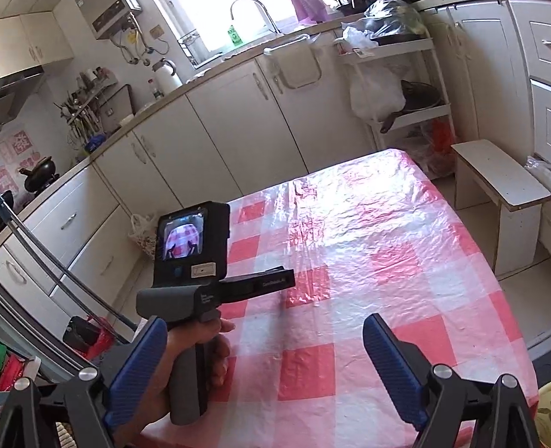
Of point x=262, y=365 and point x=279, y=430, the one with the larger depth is point x=262, y=365.
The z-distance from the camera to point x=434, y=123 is 92.4 centimetres.
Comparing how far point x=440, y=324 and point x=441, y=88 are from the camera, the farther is point x=441, y=88.
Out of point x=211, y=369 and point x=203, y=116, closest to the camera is point x=211, y=369.
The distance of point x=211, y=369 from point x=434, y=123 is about 117.6 centimetres.
